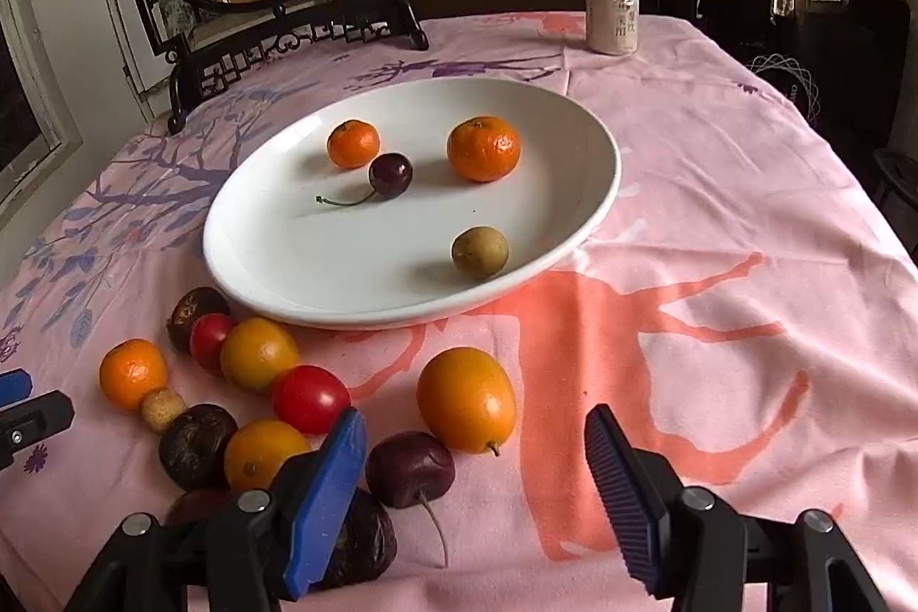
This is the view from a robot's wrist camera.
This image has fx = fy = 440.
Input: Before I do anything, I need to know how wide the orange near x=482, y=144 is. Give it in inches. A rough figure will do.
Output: 2 inches or so.
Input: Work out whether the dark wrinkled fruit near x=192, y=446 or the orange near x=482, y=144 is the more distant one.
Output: Farther: the orange
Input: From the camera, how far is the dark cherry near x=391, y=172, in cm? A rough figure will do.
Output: The depth is 25 centimeters.
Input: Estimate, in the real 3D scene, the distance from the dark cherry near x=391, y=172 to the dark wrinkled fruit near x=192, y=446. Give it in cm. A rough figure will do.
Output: Somewhere around 19 centimeters.
